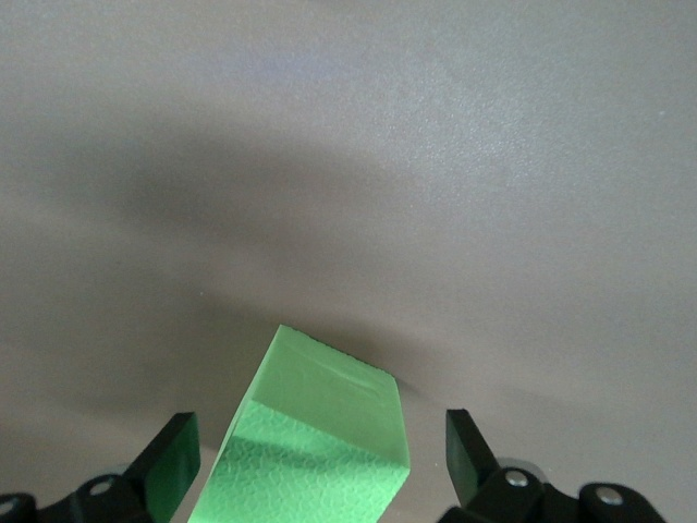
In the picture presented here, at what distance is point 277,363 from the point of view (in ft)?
0.50

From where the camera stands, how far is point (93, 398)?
196 mm

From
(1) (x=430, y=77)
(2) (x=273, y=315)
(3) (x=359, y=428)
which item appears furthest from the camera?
(2) (x=273, y=315)

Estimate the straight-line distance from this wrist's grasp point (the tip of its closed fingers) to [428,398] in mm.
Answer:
57

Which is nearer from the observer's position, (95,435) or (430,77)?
(430,77)

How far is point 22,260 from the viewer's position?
0.18 m

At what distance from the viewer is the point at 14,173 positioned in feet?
0.55

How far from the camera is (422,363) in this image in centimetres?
19.2

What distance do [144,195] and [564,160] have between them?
0.17 m

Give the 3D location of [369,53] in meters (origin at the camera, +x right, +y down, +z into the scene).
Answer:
(0.007, -0.079, 0.158)

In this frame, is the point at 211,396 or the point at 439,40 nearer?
the point at 439,40

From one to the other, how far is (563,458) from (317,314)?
0.465 feet

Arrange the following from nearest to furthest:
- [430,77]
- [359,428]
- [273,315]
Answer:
[359,428] → [430,77] → [273,315]

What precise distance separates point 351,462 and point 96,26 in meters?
0.18

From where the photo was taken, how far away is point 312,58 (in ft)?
0.52

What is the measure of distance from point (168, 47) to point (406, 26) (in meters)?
0.09

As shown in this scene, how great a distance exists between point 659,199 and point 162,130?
20.3 centimetres

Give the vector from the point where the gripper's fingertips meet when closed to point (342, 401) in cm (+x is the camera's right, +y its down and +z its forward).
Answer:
(0.8, -1.0, -1.4)

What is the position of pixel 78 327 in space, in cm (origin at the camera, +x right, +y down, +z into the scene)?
(-12.2, 2.9, 18.7)

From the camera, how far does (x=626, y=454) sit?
0.673ft

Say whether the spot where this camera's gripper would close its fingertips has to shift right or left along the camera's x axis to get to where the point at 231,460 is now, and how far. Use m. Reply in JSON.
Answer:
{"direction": "left", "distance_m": 0.026}

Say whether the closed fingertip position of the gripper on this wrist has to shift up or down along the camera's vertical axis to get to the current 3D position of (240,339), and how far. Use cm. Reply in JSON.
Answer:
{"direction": "up", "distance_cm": 2.6}

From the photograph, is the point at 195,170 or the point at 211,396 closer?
the point at 195,170

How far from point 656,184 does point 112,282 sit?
23.2 centimetres

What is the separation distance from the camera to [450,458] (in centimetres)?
14.3

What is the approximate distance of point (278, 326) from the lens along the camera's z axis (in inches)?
7.35

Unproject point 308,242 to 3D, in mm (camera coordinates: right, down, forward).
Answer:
(-18, -9, 177)
